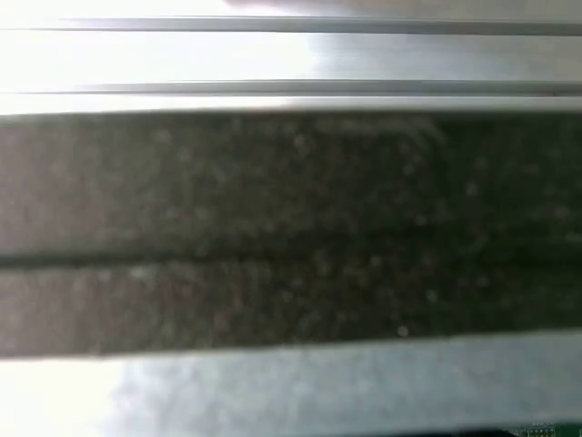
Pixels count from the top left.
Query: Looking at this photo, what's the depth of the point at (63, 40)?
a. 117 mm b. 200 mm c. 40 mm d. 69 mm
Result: b
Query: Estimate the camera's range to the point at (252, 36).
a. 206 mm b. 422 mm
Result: a
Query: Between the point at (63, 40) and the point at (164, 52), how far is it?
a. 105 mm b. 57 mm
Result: b
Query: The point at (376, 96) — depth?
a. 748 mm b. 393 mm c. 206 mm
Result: c
